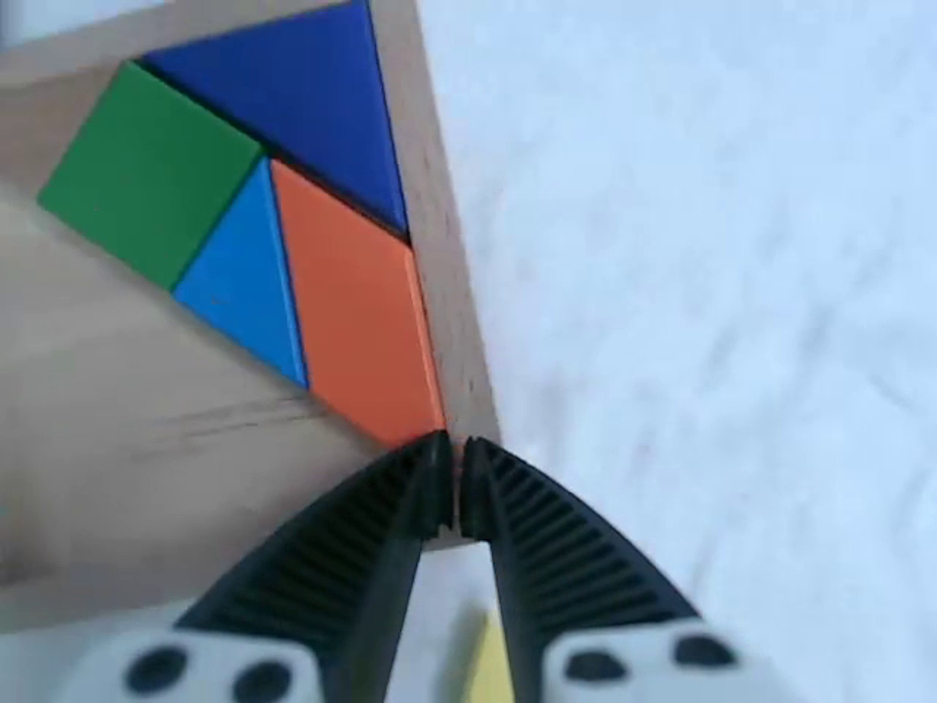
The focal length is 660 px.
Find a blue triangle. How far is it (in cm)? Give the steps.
Position in the image: (236, 284)
Edges: (173, 293), (287, 273)
Size in pixels = sqrt((287 - 173)^2 + (293 - 273)^2) = 116 px
Actual size: about 2.3 cm
Depth = focal length * actual size / size in pixels = 660 * 2.3 / 116 = 13.1 cm
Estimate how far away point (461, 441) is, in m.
0.129
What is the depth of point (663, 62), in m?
0.134
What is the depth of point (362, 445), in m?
0.132
